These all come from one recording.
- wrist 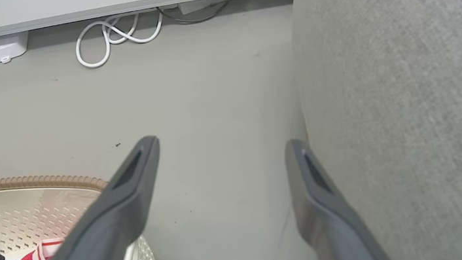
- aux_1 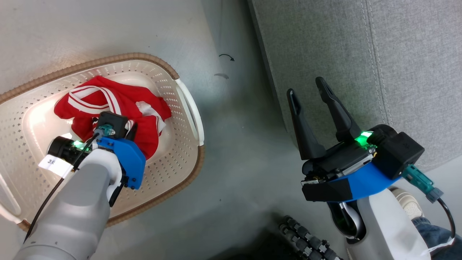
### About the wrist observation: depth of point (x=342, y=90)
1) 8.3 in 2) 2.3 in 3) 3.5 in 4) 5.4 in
1) 8.3 in

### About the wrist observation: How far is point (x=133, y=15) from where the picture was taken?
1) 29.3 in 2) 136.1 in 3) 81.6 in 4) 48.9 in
1) 29.3 in

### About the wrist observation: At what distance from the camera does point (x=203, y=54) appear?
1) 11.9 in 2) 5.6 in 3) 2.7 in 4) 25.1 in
4) 25.1 in

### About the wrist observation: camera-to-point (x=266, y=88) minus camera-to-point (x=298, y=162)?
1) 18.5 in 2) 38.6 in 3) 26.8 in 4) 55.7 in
1) 18.5 in

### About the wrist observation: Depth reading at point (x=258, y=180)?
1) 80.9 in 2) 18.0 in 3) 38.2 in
2) 18.0 in

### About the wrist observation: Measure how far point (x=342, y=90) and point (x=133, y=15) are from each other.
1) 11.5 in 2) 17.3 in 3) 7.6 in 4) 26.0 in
4) 26.0 in

